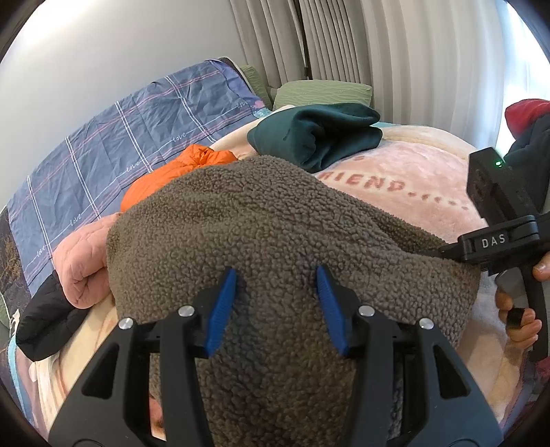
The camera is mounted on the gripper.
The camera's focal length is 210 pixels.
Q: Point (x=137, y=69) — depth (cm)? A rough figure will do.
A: 74 cm
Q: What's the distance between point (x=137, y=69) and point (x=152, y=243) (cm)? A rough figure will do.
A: 119 cm
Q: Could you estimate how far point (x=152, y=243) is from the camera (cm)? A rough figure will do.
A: 14 cm
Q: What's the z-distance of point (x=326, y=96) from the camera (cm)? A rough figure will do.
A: 83 cm
